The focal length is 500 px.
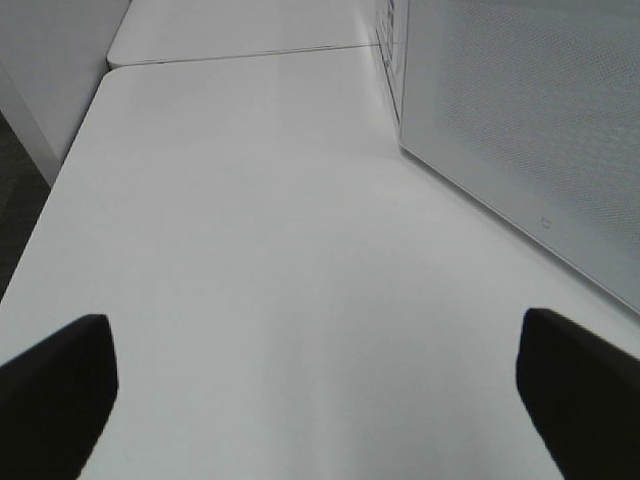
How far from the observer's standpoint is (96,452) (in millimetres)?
339

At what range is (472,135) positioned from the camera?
1.377 ft

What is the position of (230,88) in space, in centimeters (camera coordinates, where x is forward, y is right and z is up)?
(60.8, -10.9, 18.6)

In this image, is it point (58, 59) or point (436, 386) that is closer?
point (436, 386)

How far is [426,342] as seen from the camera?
1.226ft

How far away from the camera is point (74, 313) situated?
411 millimetres

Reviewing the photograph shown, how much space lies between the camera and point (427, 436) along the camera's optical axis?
33.1 centimetres

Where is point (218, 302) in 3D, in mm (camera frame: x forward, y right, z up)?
(409, -82, -50)

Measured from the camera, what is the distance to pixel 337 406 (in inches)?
13.70

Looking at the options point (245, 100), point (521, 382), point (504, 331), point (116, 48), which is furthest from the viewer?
point (116, 48)

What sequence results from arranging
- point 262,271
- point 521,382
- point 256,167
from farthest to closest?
point 256,167 → point 262,271 → point 521,382

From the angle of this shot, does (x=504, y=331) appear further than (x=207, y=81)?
No

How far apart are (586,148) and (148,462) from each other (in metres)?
0.352

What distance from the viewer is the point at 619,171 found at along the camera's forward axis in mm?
323

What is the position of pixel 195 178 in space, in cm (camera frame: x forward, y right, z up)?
(50.7, -12.7, 6.2)

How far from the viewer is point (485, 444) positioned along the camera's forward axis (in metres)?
0.326

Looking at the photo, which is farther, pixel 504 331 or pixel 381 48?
pixel 381 48

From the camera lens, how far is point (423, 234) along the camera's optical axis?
0.440 m

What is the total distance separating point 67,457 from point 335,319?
0.297 m

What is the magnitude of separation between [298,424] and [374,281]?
0.416 feet

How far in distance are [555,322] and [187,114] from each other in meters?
0.537

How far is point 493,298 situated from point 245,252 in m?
0.208

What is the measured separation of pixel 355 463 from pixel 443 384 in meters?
0.080
